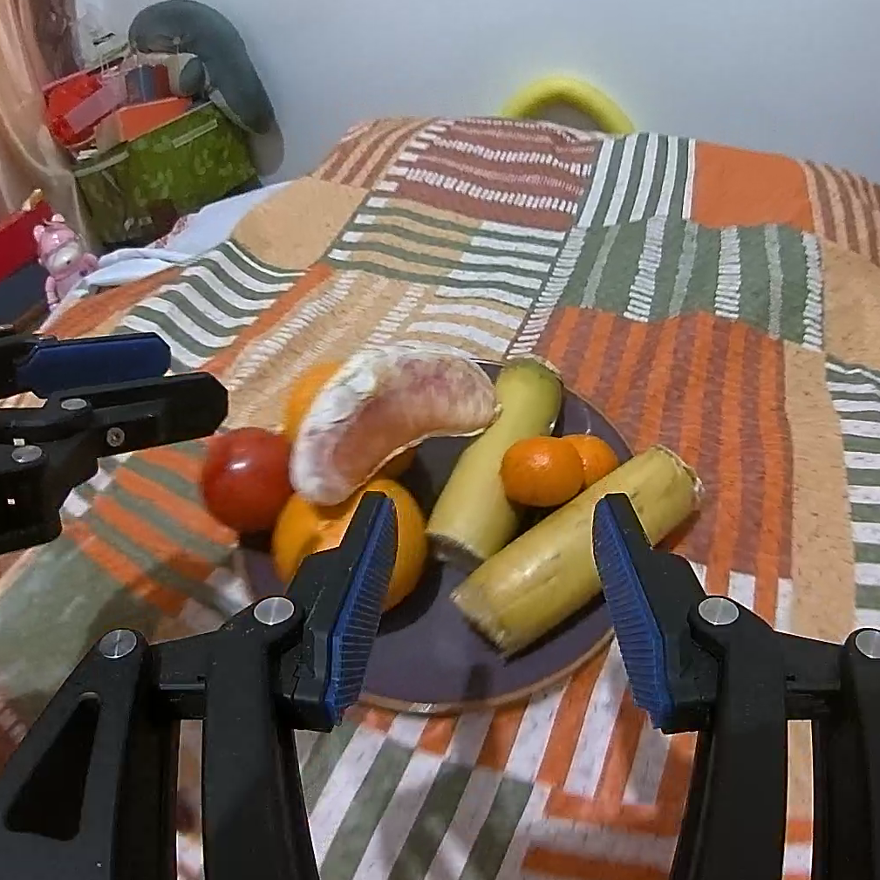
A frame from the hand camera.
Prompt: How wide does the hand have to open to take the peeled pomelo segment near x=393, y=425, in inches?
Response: 1.8 in, roughly.

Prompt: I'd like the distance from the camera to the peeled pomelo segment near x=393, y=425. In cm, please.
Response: Close to 22.1 cm.

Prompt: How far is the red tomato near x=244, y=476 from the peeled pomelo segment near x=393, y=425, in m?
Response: They're about 0.070 m apart.

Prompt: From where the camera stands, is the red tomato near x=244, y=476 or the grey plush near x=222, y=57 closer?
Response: The red tomato is closer to the camera.

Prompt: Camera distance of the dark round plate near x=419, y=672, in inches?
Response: Its depth is about 7.6 in.

